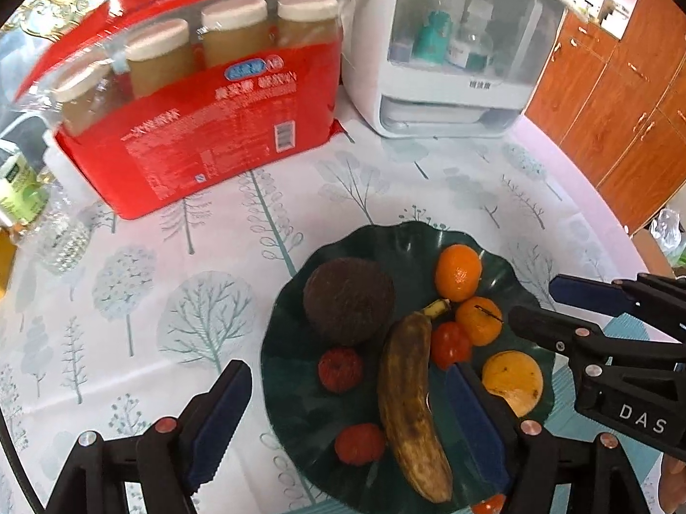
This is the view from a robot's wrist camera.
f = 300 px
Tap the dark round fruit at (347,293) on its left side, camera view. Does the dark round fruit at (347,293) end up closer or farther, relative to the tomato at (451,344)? closer
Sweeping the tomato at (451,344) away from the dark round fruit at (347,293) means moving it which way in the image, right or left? right
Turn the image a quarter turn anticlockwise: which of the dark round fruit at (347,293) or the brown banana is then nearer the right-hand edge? the brown banana
